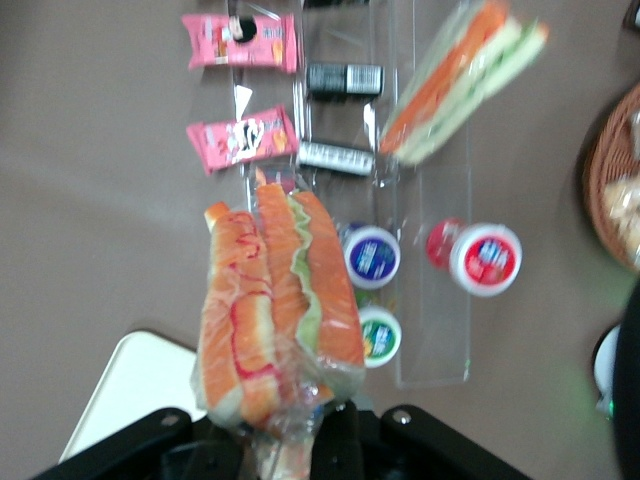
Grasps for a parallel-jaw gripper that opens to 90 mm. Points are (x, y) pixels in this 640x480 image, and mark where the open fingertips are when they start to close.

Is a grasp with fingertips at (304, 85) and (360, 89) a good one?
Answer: No

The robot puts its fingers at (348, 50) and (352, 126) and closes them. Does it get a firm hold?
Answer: Yes

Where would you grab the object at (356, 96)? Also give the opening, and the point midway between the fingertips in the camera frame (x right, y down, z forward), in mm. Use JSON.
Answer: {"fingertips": [[340, 113], [341, 61]], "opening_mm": 52, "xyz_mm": [17, -156, 391]}

